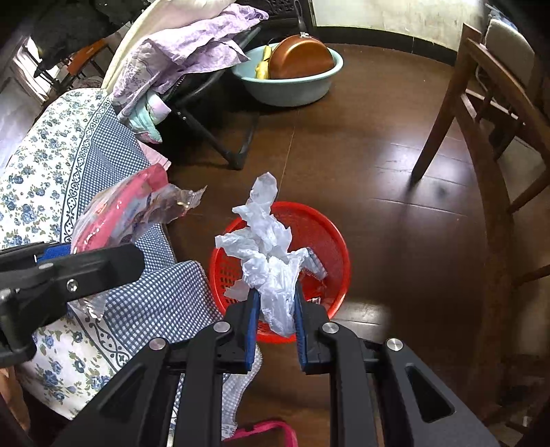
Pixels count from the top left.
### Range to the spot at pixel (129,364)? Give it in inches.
2.0 in

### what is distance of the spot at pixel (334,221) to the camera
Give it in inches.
19.1 in

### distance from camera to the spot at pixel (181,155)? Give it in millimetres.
691 mm

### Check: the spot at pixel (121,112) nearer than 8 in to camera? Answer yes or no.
no

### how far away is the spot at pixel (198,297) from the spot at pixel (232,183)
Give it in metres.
0.375 m

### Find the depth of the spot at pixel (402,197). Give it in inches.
18.3 in

